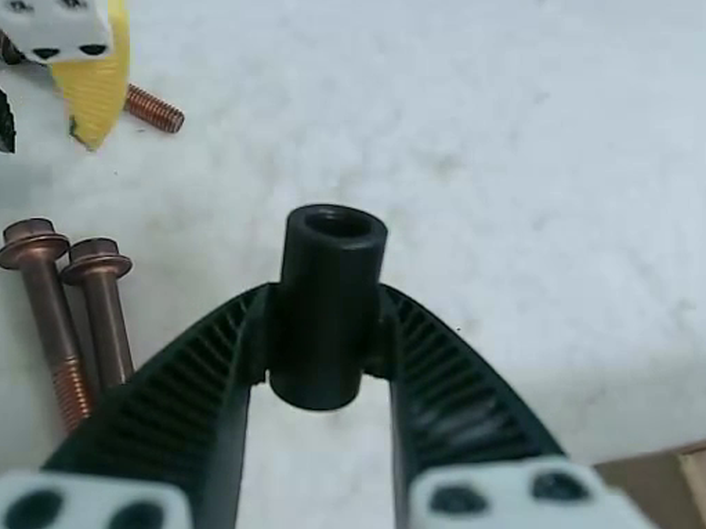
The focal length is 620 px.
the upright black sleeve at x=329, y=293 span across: 2.1 cm
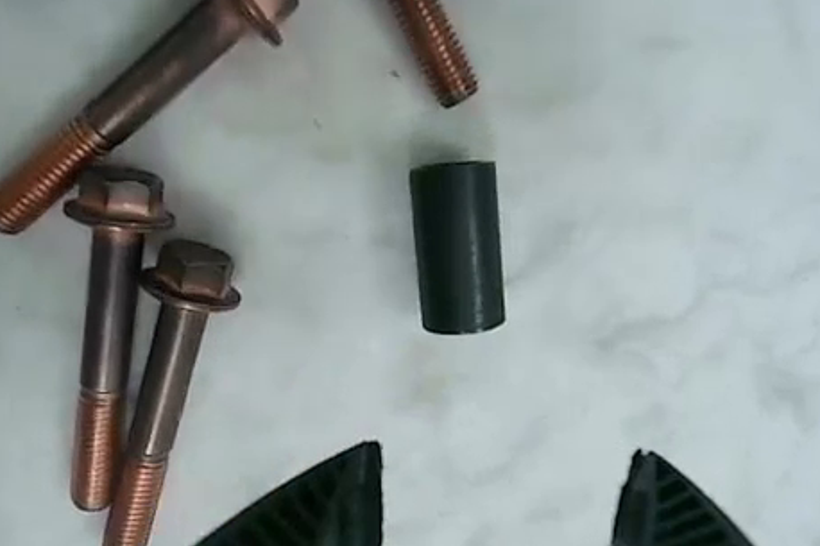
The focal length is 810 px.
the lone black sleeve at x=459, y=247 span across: 1.7 cm
